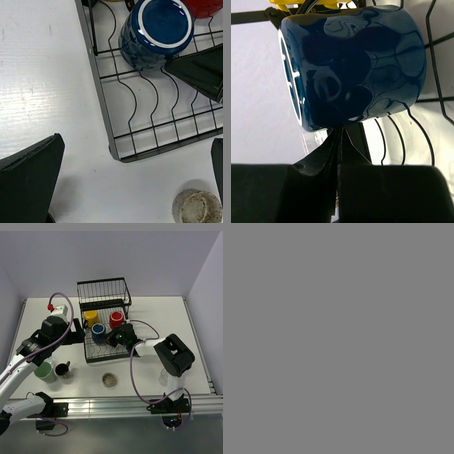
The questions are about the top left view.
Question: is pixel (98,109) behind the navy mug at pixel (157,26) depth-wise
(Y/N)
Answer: Y

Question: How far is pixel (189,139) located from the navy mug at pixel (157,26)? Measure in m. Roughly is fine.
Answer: approx. 0.20 m

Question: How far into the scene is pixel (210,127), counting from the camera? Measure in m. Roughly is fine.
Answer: approx. 0.43 m

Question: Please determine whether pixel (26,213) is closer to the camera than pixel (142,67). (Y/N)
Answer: Y

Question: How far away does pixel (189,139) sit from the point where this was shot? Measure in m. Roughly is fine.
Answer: approx. 0.42 m

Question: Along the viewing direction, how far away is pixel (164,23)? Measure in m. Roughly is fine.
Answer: approx. 0.32 m

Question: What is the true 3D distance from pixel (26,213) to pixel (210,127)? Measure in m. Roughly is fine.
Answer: approx. 0.38 m

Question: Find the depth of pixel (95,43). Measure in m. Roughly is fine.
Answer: approx. 0.36 m

